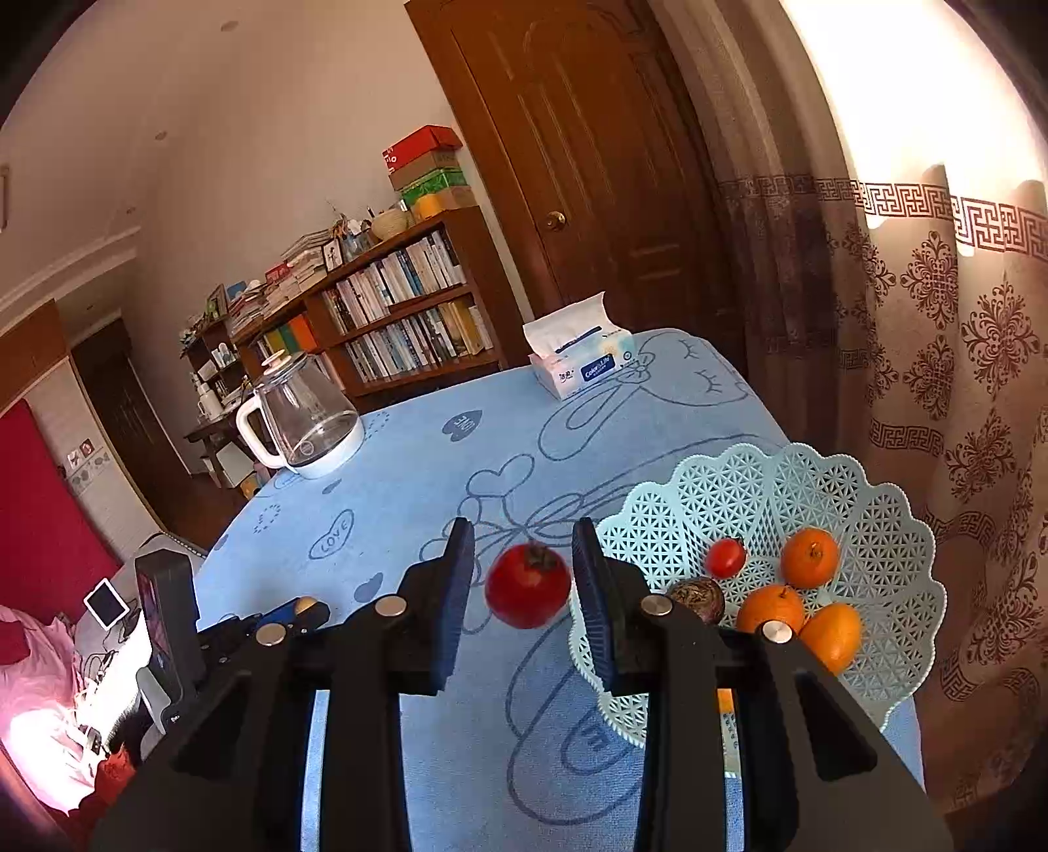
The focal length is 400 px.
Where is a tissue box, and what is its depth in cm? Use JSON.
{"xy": [576, 344], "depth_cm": 51.9}
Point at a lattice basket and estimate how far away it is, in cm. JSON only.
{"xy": [758, 498], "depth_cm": 24.2}
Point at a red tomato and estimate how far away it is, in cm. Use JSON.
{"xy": [529, 580], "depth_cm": 11.8}
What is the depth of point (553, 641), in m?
0.239
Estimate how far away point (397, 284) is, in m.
1.418
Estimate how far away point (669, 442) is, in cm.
36.6
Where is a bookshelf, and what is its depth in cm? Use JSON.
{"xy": [485, 288], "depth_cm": 132.4}
